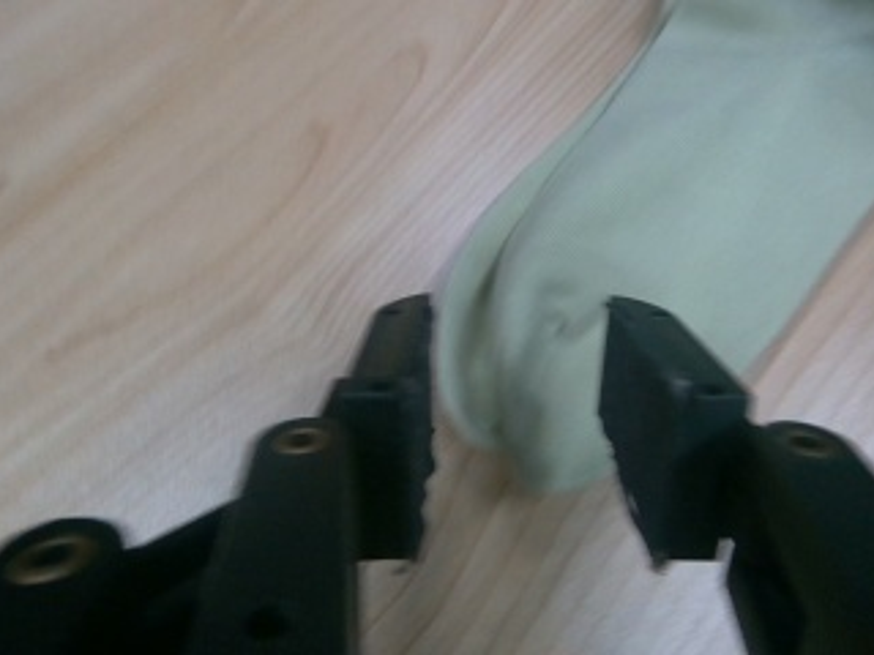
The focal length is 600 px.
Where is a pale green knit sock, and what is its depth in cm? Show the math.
Pixel: (695, 200)
Edge pixels: (596, 108), (798, 304)
Apparent size = sqrt((798 - 596)^2 + (304 - 108)^2) = 281 px
True size ≈ 8.0 cm
Depth = focal length * true size / apparent size = 600 * 8.0 / 281 = 17.1 cm
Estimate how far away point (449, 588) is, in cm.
13.3
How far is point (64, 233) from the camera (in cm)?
16.9
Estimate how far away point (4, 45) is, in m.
0.20
